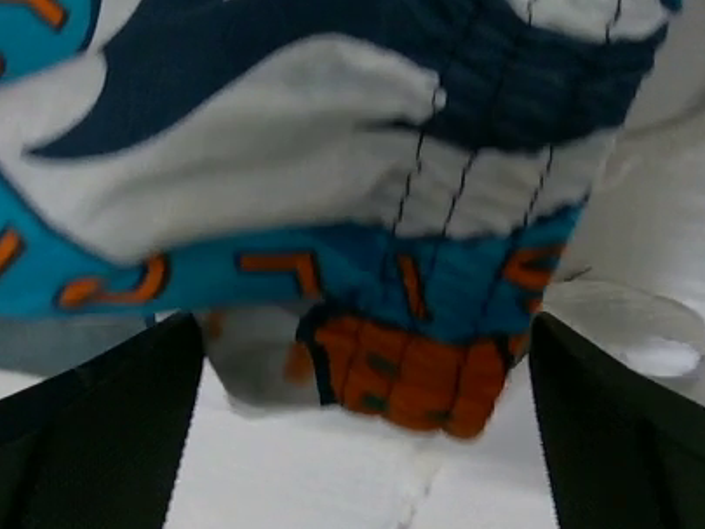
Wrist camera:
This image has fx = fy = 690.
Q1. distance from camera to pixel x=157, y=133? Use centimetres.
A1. 9.5

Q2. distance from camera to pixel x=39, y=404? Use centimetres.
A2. 9.6

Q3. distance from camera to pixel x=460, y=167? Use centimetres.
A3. 10.0

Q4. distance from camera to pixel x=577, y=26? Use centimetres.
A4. 9.0

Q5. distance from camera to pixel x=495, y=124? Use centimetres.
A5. 9.6

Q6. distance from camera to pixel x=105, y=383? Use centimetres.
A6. 10.4

